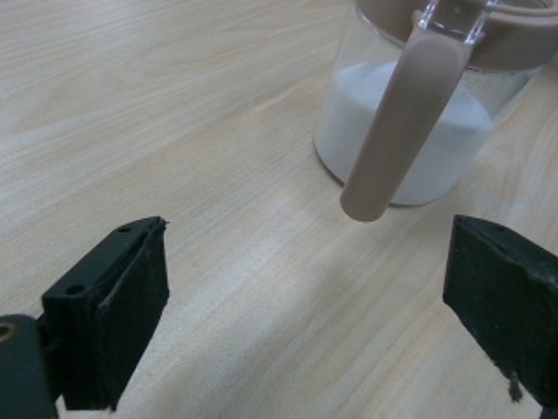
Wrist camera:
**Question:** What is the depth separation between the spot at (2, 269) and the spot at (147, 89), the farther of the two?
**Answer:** around 7.7 centimeters

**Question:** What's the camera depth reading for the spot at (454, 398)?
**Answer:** around 13.5 centimeters

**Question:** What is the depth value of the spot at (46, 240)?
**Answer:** around 14.7 centimeters

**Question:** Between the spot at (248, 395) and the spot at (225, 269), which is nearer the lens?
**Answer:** the spot at (248, 395)

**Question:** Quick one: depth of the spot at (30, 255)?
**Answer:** around 14.2 centimeters

